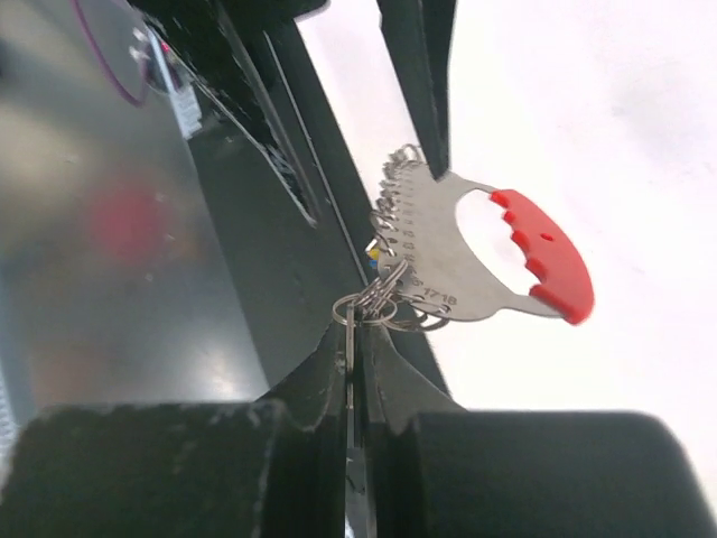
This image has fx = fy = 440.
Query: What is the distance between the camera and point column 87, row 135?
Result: The distance between the lens and point column 87, row 135 is 523 millimeters.
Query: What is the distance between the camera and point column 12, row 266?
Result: The distance between the lens and point column 12, row 266 is 538 millimeters.
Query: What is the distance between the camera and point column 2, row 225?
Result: The distance between the lens and point column 2, row 225 is 548 millimeters.
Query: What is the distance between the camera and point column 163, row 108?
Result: The distance between the lens and point column 163, row 108 is 498 millimeters.
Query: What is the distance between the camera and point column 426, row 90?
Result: The distance between the lens and point column 426, row 90 is 144 millimeters.
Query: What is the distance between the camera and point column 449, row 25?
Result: The distance between the lens and point column 449, row 25 is 133 millimeters.
